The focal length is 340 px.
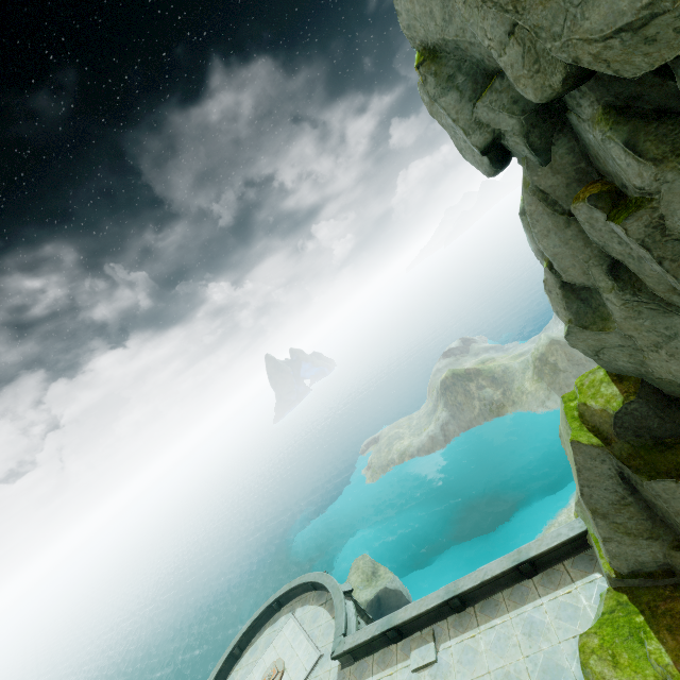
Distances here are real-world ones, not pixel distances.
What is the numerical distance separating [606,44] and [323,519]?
219 feet

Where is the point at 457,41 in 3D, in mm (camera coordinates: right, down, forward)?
(2578, -6543, 7465)

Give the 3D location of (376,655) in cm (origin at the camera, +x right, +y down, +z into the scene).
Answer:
(183, 1575, 1700)

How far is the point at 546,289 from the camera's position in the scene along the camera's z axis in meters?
10.6

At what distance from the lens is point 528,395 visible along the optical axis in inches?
1724

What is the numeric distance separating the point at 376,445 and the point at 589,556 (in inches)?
2134

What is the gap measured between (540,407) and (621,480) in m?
34.5

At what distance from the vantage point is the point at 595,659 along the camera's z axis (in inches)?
417

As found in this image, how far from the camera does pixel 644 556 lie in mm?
11250

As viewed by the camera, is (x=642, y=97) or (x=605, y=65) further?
(x=642, y=97)

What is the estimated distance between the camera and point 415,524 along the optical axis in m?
43.6

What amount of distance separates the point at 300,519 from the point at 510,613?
6564cm

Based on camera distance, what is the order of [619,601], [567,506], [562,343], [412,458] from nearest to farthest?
[619,601] → [567,506] → [562,343] → [412,458]

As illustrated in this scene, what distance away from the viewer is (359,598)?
30.7 metres

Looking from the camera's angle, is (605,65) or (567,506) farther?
(567,506)

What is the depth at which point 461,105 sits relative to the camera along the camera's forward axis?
321 inches

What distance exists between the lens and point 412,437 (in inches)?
2264

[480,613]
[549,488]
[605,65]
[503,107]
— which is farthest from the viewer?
[549,488]

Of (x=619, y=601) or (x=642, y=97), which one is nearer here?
(x=642, y=97)

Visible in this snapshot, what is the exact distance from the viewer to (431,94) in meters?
8.45

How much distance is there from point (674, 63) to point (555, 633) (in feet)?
56.1

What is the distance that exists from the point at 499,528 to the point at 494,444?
41.3ft

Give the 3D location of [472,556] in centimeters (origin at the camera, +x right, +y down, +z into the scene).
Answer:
(1292, 2113, 3322)
